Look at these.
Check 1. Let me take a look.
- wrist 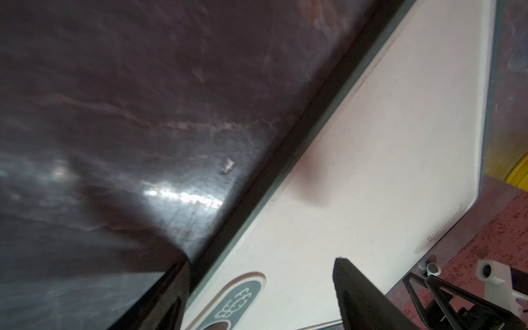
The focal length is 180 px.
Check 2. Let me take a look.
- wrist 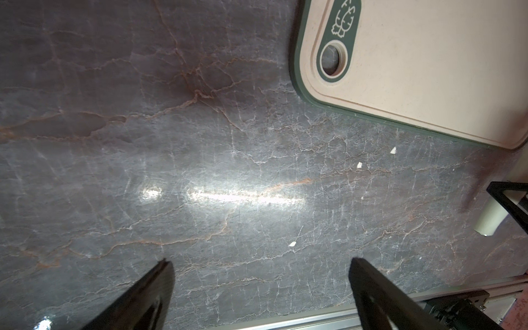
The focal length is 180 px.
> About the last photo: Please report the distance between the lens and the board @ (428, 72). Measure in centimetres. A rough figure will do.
19
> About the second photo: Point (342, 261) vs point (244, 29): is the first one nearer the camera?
No
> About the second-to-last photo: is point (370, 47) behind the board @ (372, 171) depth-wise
No
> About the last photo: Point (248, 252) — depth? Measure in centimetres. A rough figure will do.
21
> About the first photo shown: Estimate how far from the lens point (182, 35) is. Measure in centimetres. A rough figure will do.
5
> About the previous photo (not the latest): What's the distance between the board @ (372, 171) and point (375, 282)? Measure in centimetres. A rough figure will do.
25
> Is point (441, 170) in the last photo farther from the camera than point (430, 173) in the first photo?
Yes
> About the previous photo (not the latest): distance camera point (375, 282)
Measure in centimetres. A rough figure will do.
28
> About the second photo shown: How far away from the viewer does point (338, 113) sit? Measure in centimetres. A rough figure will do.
17
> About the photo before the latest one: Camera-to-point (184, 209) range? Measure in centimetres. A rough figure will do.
8
